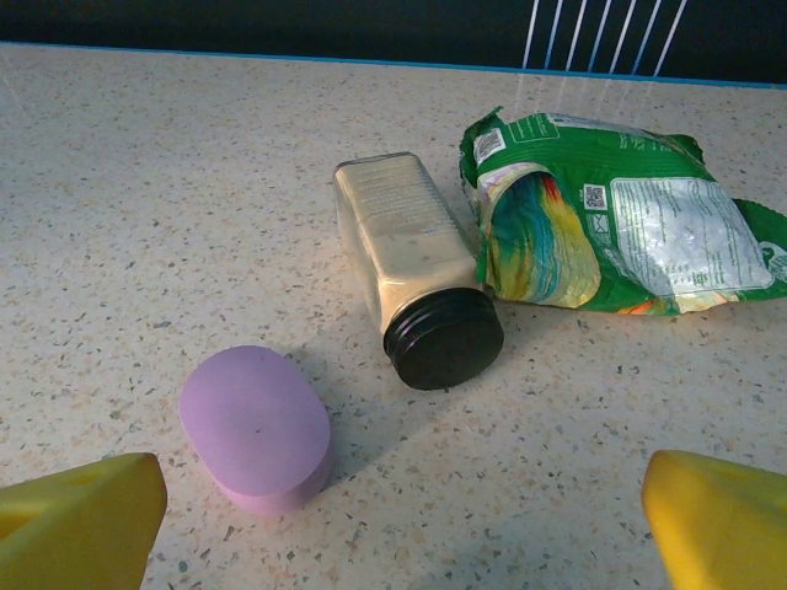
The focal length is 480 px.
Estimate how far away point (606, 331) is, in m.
0.210
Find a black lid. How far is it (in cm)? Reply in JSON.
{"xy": [445, 341], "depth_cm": 16.7}
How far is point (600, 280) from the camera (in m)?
0.196
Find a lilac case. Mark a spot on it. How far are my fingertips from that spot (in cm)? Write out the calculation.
Where the fingertips would meet: pixel (402, 478), depth ≈ 9.3 cm
Lilac case: pixel (256, 424), depth ≈ 15.3 cm
Ahead = object depth − fingertip depth = 15.3 − 9.3 = 6.0 cm
Right of the fingertips ≈ -4.6 cm
Down from the fingertips ≈ 0.5 cm
Total distance = √(ahead² + right² + down²) = √(6.0² + (-4.6)² + 0.5²) = 7.6 cm
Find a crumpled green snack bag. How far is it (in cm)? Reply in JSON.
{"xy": [615, 215], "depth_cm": 22.0}
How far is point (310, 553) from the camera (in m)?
0.150
